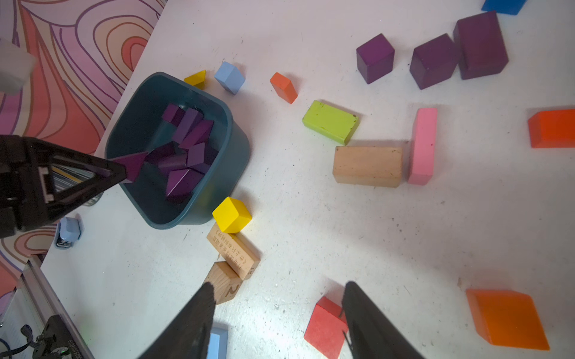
end effector tip to the wooden block at [368, 166] distance	0.14 meters
hand lateral shift for the yellow cube at [232, 216]	Left by 0.06 meters
the yellow cube at [232, 216] z-depth	0.24 meters
